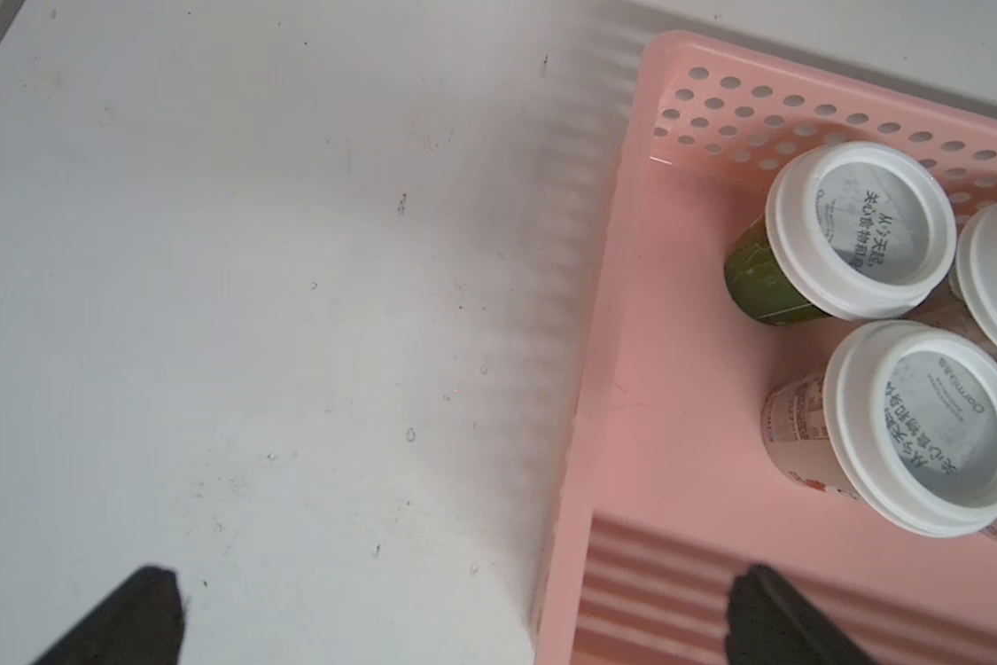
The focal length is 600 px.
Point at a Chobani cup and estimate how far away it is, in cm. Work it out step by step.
Position in the image: (847, 249)
Edge pixels: (835, 146), (843, 317)
Span in pixels = sqrt((843 - 835)^2 + (317 - 146)^2) = 171 px
Physical span: about 6.7 cm
Depth = focal length * physical span / span in pixels = 600 * 6.7 / 171 = 23.5 cm
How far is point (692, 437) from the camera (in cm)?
28.7
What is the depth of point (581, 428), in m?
0.208
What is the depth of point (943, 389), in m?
0.227
